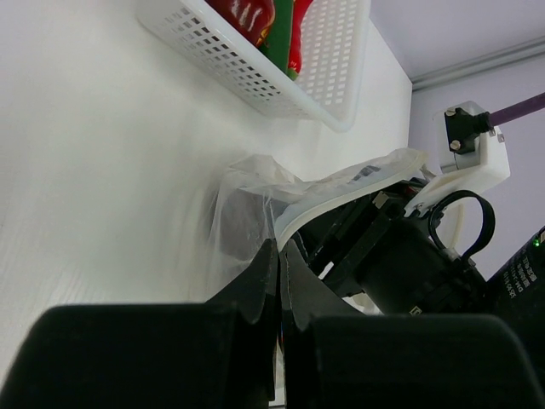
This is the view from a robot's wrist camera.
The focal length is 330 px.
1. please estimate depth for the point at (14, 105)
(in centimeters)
About 23.3 centimeters
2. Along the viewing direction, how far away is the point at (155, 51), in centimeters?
About 31.6 centimeters
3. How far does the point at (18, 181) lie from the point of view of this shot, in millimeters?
About 232 millimeters
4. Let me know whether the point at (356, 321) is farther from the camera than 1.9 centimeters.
Yes
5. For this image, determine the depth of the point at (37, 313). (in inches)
About 9.3 inches
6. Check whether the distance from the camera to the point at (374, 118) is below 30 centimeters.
No
